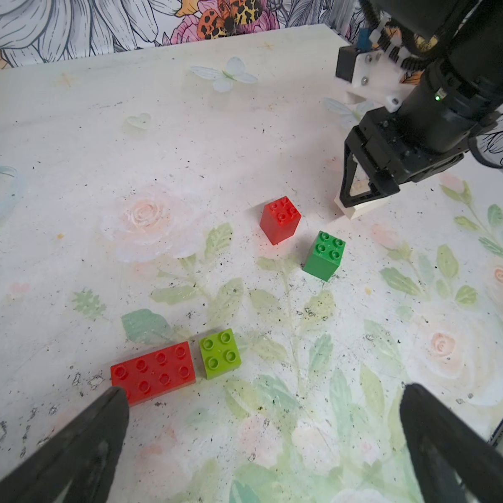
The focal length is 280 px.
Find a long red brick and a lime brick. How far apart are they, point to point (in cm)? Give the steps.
Long red brick: at (153, 372), depth ≈ 23.2 cm
Lime brick: at (221, 353), depth ≈ 24.7 cm
Offset across the image ≈ 5.4 cm
Depth offset = 24.7 − 23.2 = 1.5 cm
Total distance = √(offset across the image² + depth offset²) = √(5.4² + 1.5²) = 5.6 cm
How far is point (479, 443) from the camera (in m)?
0.068
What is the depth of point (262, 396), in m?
0.254
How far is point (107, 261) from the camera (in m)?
0.291
